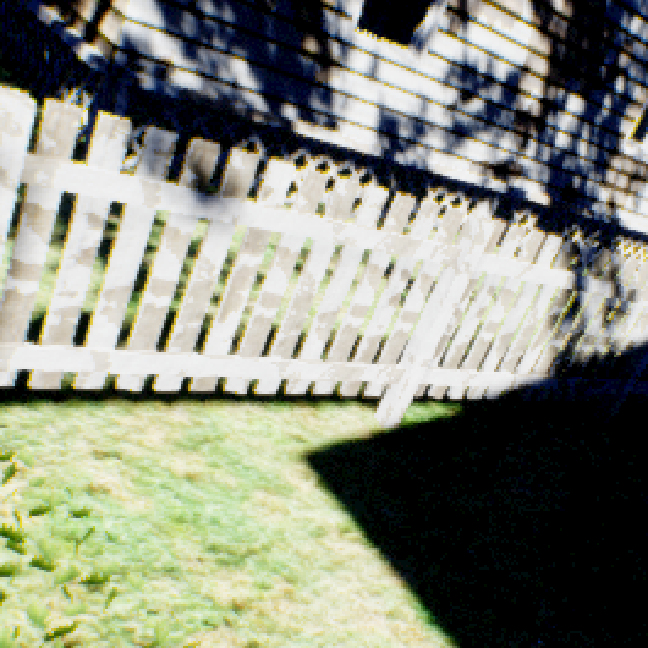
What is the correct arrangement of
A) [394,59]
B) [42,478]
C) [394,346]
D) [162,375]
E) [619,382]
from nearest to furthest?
1. [42,478]
2. [162,375]
3. [394,346]
4. [619,382]
5. [394,59]

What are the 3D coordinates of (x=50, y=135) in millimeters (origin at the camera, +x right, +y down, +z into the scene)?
(-985, -682, 3077)

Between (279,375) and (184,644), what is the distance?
1666 millimetres

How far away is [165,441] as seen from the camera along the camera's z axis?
393 centimetres

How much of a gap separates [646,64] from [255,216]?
28.4ft

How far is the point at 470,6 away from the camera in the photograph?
8449 mm

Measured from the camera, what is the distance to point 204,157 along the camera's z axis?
342 cm

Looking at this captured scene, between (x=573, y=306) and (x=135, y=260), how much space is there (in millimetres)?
3148

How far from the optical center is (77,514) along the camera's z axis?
10.6 ft

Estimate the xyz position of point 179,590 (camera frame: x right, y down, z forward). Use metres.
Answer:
(-0.55, 1.04, 3.06)

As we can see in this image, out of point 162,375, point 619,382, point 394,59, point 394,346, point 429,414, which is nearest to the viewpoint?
point 162,375

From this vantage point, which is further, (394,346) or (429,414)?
(429,414)

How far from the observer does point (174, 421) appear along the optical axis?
13.5ft

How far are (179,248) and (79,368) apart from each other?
687 millimetres

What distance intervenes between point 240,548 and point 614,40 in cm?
882

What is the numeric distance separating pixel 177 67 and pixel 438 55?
291cm

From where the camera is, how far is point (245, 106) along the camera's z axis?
7693 mm

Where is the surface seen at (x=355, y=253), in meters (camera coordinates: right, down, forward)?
(0.18, -0.36, 4.10)

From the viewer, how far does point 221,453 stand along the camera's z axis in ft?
13.1

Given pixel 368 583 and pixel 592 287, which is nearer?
pixel 368 583

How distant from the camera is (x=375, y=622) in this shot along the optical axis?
3.23 metres

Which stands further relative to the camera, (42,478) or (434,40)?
(434,40)

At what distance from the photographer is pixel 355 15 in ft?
25.7
